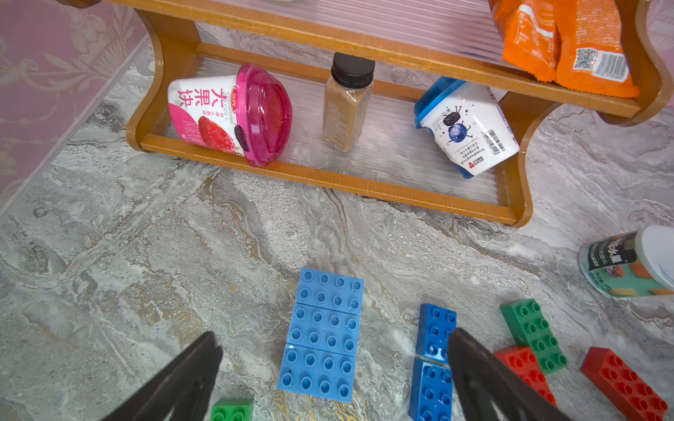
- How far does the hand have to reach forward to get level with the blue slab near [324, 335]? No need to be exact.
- 79 mm.
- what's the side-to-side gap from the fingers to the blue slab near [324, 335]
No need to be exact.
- 9 mm left.
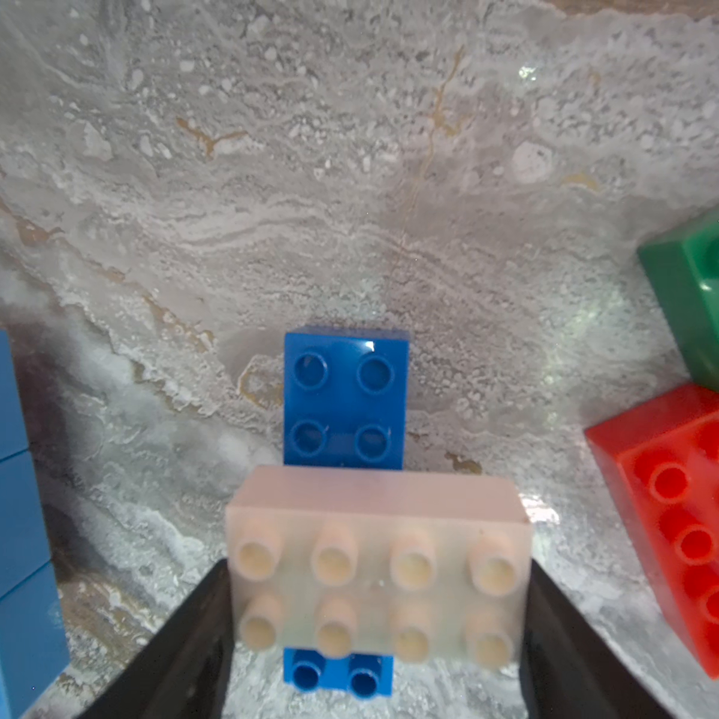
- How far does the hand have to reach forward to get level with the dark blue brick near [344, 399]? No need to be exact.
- 24 mm.
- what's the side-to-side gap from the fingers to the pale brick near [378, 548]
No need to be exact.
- 1 mm right.
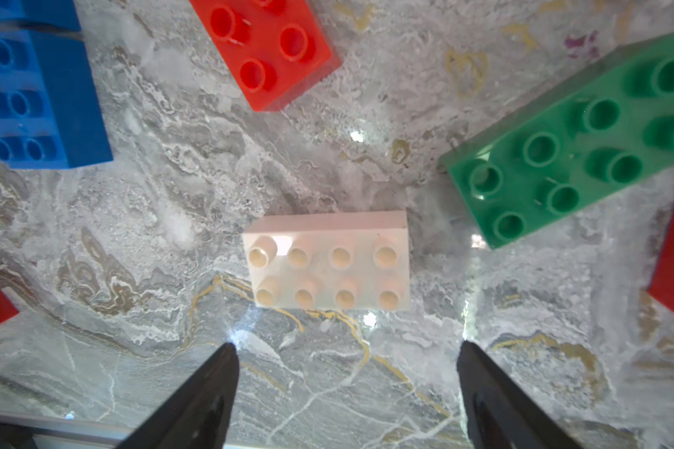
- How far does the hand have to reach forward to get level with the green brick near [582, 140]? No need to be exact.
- 17 mm.
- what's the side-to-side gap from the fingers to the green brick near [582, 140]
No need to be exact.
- 67 mm right.
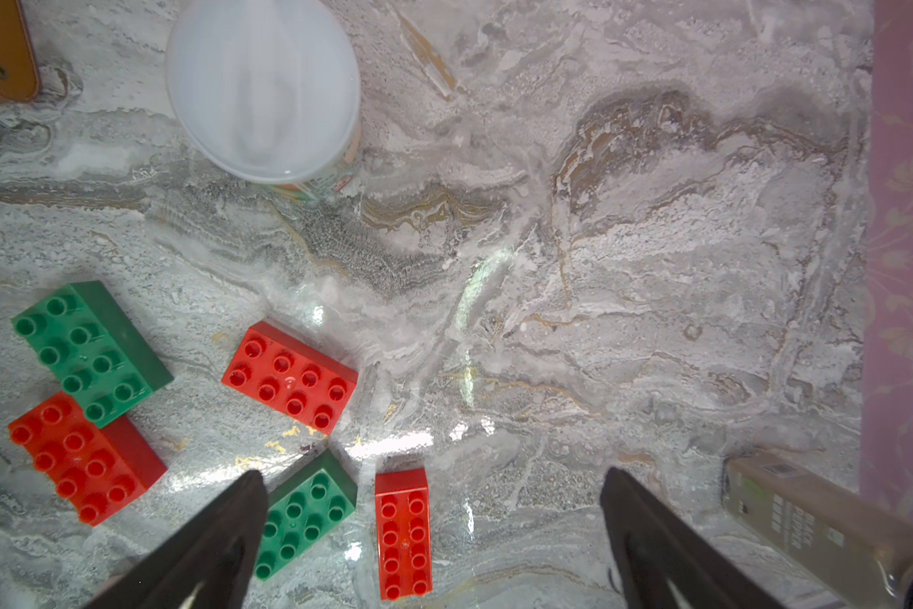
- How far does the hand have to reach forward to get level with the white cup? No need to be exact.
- 82 mm.
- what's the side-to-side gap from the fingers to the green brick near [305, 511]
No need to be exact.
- 72 mm left.
